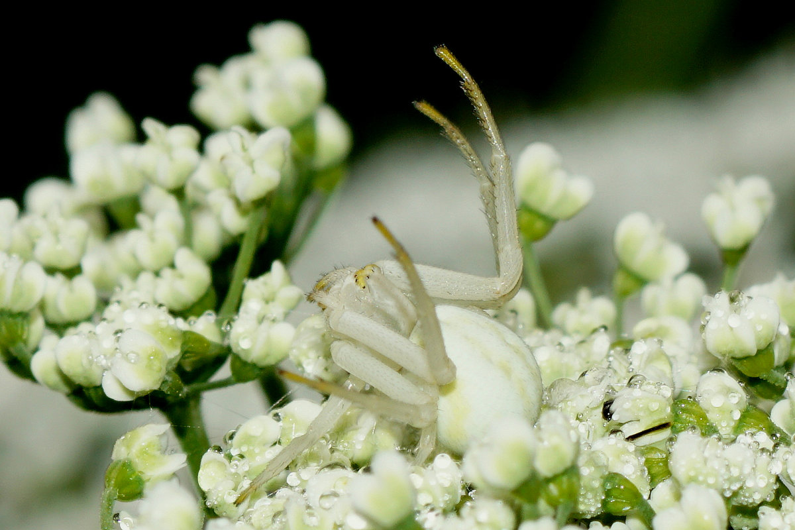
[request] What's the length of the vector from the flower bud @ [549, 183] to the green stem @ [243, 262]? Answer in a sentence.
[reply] It comes to 1.1cm.
